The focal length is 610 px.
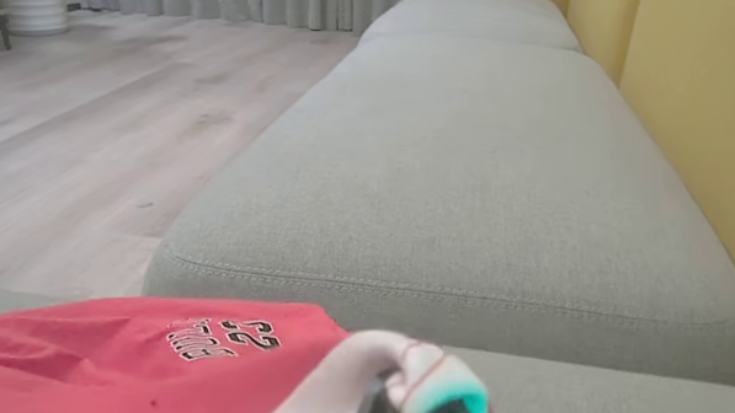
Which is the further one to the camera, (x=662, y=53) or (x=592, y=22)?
(x=592, y=22)

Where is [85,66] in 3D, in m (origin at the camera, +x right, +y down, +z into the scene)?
(-1.133, -0.545, 2.668)

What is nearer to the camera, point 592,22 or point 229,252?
point 229,252

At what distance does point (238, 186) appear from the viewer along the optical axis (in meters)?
0.632

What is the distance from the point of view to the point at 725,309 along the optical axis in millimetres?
486

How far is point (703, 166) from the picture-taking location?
0.772 m

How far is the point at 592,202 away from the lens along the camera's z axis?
0.603 metres

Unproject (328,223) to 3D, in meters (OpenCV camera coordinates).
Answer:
(-0.035, 0.016, 0.555)

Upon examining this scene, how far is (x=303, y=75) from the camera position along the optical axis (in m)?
2.684

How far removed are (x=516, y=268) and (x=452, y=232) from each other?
0.068 meters

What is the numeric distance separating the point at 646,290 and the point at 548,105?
0.482 metres

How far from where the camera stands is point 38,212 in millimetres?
1406

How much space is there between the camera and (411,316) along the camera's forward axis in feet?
1.607

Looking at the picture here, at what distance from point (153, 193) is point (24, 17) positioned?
2121 millimetres

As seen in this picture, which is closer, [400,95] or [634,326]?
[634,326]

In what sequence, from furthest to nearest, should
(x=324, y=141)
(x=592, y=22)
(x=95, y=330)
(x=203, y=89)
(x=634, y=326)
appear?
(x=203, y=89) > (x=592, y=22) > (x=324, y=141) > (x=634, y=326) > (x=95, y=330)

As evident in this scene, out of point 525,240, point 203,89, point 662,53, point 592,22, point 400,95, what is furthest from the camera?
point 203,89

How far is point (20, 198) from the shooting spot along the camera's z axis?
4.805ft

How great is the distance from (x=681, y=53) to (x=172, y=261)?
849 mm

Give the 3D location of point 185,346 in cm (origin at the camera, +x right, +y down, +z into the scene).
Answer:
(-9.4, 7.2, 31.1)

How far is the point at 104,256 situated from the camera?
4.018 ft

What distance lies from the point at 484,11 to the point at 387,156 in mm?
1308
